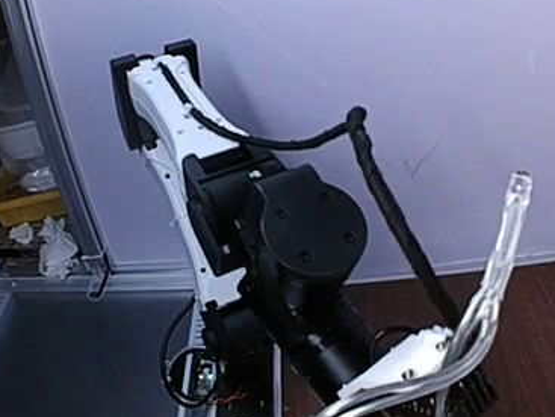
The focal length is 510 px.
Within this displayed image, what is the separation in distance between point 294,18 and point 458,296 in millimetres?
459

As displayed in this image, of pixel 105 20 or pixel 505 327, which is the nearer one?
pixel 105 20

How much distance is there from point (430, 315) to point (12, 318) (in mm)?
644

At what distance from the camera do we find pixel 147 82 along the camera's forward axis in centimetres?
45.6

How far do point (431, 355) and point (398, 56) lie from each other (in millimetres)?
459

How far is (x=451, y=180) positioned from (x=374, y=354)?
19.15 inches

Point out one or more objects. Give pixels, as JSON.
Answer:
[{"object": "string", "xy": [475, 319]}]

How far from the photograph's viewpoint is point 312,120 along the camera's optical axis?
0.668m

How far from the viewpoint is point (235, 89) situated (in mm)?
641

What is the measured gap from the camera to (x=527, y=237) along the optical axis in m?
0.795

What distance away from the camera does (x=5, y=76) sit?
2.806ft

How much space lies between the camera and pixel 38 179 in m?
0.861

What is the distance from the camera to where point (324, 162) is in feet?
2.321

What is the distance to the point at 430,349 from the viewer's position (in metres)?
0.253

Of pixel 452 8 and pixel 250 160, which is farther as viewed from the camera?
pixel 452 8

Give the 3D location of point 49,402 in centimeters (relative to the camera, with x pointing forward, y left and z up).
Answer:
(61.6, 30.8, -26.6)

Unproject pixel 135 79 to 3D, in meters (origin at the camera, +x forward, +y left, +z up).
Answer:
(0.464, 0.135, 0.121)

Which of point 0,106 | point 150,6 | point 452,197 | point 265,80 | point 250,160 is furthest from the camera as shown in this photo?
point 0,106
